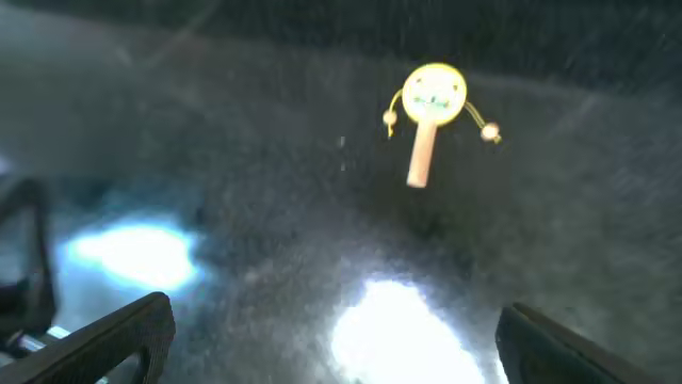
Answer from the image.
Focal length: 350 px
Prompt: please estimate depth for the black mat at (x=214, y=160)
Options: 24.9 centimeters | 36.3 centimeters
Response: 36.3 centimeters

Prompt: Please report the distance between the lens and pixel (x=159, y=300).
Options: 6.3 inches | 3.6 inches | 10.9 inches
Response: 3.6 inches

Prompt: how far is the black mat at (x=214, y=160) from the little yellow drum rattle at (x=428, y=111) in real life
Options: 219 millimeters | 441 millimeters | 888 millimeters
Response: 219 millimeters

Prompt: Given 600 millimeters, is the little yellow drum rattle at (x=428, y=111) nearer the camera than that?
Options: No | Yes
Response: Yes

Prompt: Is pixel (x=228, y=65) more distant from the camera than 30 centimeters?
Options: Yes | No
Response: Yes

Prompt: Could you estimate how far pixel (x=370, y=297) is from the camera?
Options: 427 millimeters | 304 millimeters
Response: 304 millimeters

